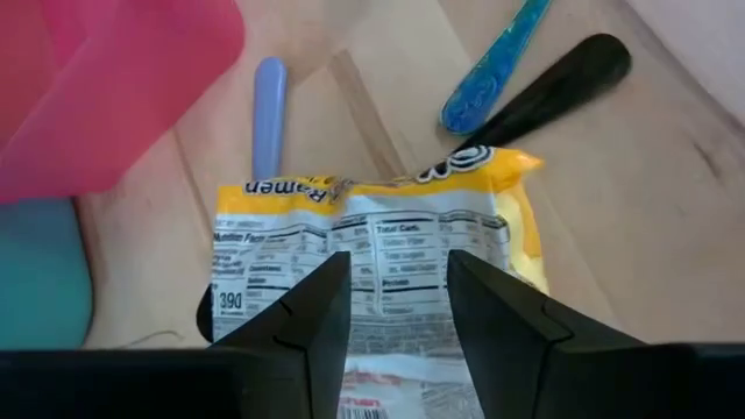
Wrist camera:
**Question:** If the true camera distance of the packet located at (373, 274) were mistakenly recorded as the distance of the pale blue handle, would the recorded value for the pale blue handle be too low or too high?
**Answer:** Too low.

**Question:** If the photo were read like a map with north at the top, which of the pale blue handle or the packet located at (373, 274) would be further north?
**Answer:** The pale blue handle.

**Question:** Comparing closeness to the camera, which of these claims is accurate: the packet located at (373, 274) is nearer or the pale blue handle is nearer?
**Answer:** The packet is nearer.

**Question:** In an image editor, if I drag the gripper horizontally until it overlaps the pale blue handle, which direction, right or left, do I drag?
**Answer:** Left.

